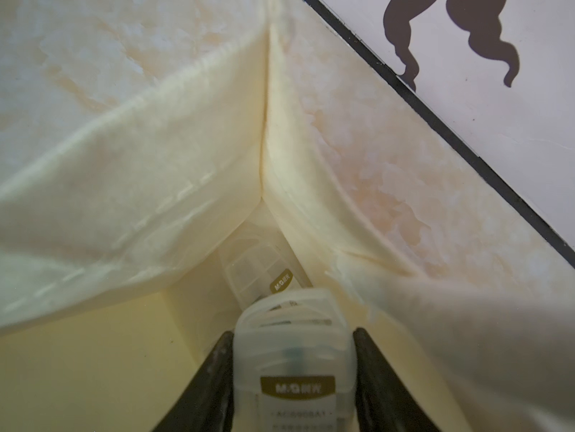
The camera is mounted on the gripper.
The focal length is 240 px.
Find which of the spot at pixel (561, 175) and the spot at pixel (44, 95) lies farther from the camera. Reply in plain English.
Between the spot at pixel (561, 175) and the spot at pixel (44, 95), the object deeper in the scene is the spot at pixel (561, 175).
what depth is the spot at pixel (466, 70) at
Measure in meters. Reply in plain English.
Seen from the camera, the spot at pixel (466, 70) lies at a depth of 0.231 m.
What's the range from the camera to the spot at pixel (496, 100)? Measure in meters. Reply in plain English.
The distance between the lens and the spot at pixel (496, 100) is 0.233 m.
How much distance separates the camera from the spot at pixel (570, 246)? Measure in meters. Reply in plain English.
From the look of it, the spot at pixel (570, 246) is 0.274 m from the camera.
Checking: how far is the spot at pixel (125, 95) from the spot at pixel (496, 100)? Measure in meters. Reply in plain English.
The distance separating the spot at pixel (125, 95) and the spot at pixel (496, 100) is roughly 0.338 m.
Which has the larger distance to the camera, the spot at pixel (452, 73) or the spot at pixel (125, 95)? Reply in plain English.
Looking at the spot at pixel (452, 73) and the spot at pixel (125, 95), the one further back is the spot at pixel (452, 73).
What distance separates the spot at pixel (44, 95) from the spot at pixel (570, 246)? Measure in meters. Reply in plain English.
distance from the spot at pixel (44, 95) to the spot at pixel (570, 246) is roughly 0.527 m
